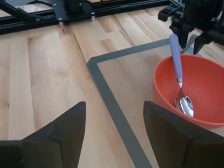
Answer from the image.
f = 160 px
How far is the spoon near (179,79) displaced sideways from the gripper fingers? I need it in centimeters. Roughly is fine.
13 centimetres right.
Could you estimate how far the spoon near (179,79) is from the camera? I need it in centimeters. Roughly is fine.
About 30 centimetres.
